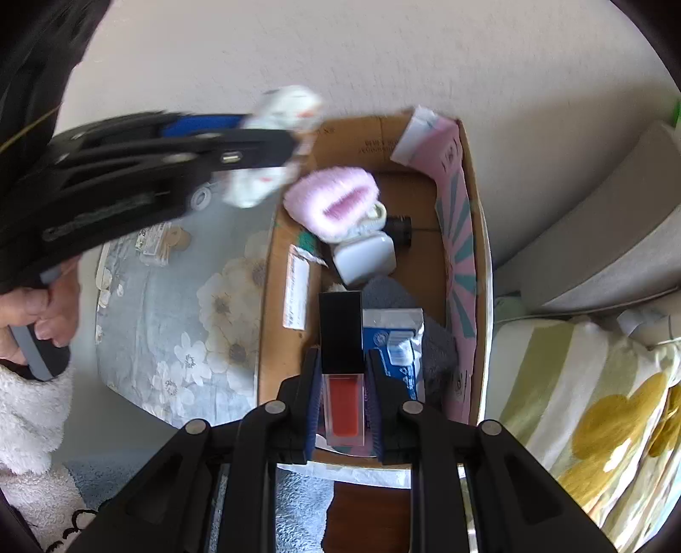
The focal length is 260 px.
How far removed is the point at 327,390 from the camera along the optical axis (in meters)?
0.117

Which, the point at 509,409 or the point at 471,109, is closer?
the point at 471,109

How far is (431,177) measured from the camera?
0.277 meters

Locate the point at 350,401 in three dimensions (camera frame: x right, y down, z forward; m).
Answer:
(0.005, 0.053, 0.116)

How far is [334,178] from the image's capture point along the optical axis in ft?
0.631

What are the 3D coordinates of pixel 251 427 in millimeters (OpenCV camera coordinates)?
(-26, 40, 66)

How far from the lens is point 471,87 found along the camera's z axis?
0.164 metres

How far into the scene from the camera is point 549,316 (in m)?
0.357

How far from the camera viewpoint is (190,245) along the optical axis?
1.168 ft

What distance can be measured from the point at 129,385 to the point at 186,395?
161 mm

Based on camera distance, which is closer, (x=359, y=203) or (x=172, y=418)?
(x=359, y=203)

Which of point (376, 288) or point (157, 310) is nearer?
point (376, 288)

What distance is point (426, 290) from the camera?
0.873 feet

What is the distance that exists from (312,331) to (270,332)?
0.059m

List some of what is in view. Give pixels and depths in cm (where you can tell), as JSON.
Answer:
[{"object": "small packet", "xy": [158, 243], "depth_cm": 34.6}, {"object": "floral mat", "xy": [192, 306], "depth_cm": 33.1}, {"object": "white case", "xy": [366, 255], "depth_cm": 25.0}, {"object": "red lip gloss tube", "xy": [343, 400], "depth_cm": 11.6}, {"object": "cloth toy", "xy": [290, 106]}, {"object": "box", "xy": [466, 238], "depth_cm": 19.7}]

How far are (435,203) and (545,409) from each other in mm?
340

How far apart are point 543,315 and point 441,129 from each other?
37.0 centimetres

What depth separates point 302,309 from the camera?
0.775 feet
